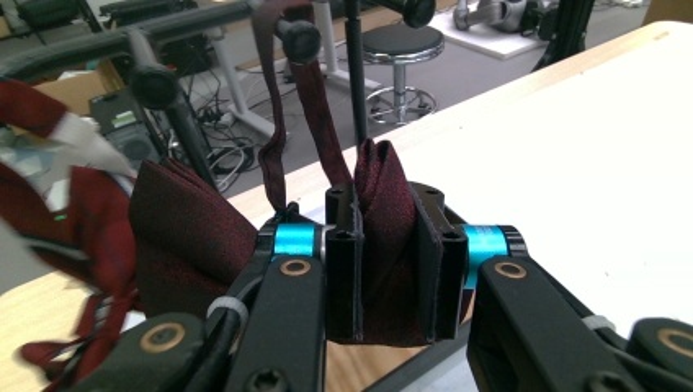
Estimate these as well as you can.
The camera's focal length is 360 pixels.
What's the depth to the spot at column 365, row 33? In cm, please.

133.7 cm.

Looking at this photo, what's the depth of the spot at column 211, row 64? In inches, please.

95.8 in.

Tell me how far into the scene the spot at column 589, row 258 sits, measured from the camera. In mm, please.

251 mm.

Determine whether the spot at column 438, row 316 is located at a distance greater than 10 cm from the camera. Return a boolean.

False

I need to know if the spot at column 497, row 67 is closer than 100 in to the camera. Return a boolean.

True

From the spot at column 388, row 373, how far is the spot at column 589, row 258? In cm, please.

17.2 cm.

